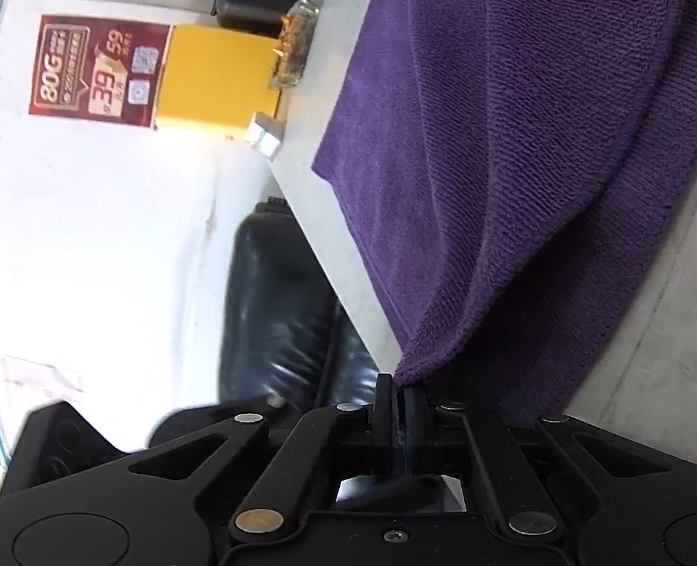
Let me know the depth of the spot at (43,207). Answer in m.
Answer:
Roughly 0.936 m from the viewpoint.
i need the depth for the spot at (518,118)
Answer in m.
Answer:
0.119 m, roughly.
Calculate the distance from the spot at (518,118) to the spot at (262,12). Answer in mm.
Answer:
727 mm
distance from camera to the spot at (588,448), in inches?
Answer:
Its depth is about 3.0 in.
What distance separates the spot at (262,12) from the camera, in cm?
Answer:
68.4 cm from the camera.
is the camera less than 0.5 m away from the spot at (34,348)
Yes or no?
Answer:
no
